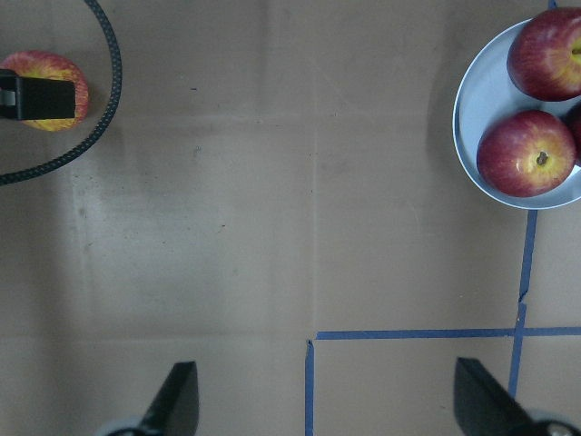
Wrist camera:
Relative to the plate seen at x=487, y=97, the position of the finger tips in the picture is lower.
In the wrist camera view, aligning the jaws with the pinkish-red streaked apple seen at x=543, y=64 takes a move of 198 mm right and 169 mm up.
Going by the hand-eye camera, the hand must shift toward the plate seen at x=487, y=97 up.
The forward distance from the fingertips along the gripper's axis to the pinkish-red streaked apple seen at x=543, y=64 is 205 mm.
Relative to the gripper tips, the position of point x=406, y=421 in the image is lower.
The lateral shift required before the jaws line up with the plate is 179 mm right.
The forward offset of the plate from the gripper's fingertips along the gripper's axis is 268 mm.
